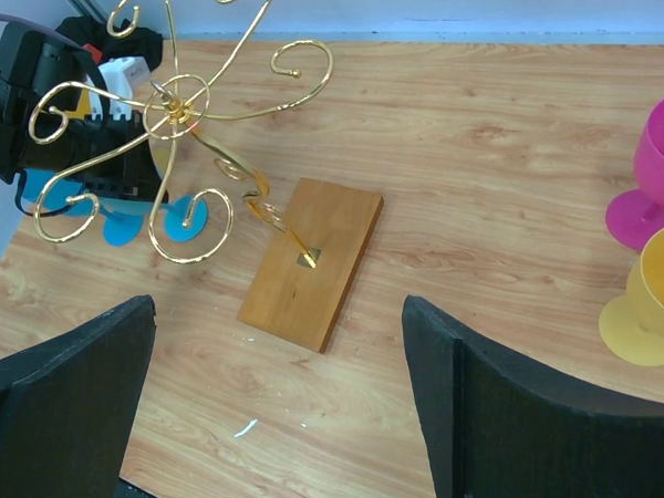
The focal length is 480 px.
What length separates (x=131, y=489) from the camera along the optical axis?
56.2cm

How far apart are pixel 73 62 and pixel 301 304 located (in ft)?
1.147

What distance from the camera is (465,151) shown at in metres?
0.626

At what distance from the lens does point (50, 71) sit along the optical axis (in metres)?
0.389

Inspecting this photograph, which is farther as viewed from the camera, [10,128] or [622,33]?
[622,33]

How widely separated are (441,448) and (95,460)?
80 millimetres

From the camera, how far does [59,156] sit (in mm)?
426

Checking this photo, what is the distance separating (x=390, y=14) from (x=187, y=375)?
0.604 meters

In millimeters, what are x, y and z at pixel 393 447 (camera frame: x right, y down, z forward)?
(64, 210, 509)

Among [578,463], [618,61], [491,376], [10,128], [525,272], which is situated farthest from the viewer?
[618,61]

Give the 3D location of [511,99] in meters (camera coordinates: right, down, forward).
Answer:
(0.234, -0.196, 0.638)

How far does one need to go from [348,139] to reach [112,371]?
603 millimetres

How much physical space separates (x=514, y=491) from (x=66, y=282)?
0.780 m

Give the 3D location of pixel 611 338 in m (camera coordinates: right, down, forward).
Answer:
(0.279, 0.089, 0.497)

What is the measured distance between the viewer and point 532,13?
26.04 inches

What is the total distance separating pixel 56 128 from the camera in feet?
1.349

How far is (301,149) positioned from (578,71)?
0.375 m

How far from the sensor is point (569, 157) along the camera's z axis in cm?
58.6

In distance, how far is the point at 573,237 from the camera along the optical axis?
1.796 feet

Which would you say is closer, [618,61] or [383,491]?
[383,491]

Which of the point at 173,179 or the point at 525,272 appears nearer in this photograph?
the point at 525,272

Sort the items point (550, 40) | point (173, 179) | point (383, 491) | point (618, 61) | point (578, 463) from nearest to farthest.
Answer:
point (578, 463) → point (383, 491) → point (618, 61) → point (550, 40) → point (173, 179)

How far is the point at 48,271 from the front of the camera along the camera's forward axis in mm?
737
